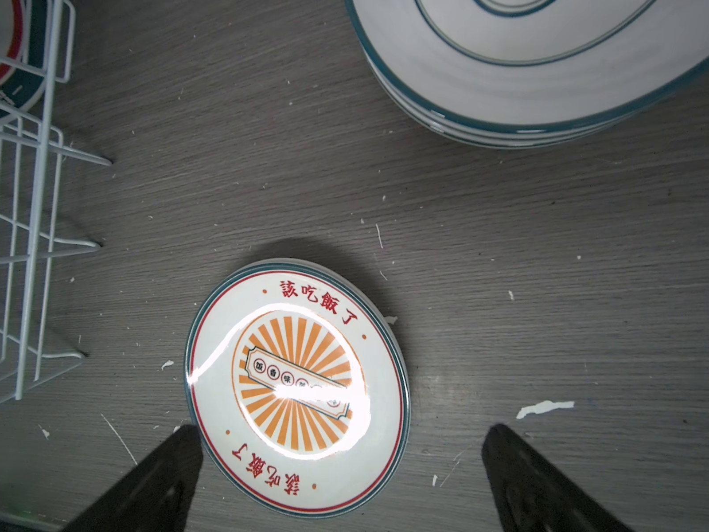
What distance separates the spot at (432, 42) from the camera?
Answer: It's roughly 15.6 centimetres from the lens.
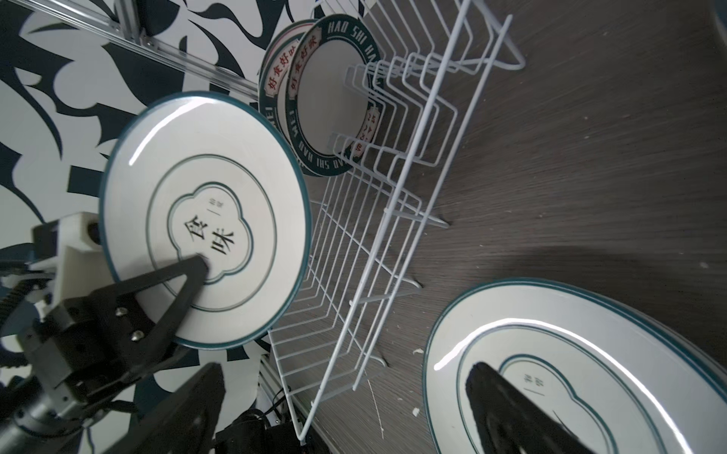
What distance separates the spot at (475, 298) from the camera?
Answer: It's roughly 19.9 centimetres from the lens.
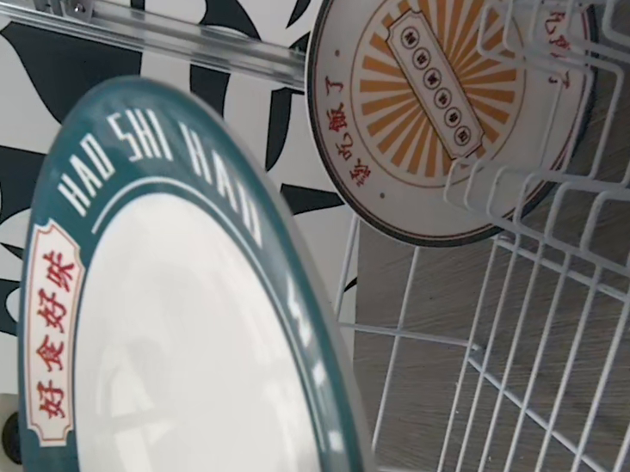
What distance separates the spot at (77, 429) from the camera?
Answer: It's roughly 17.9 centimetres from the lens.
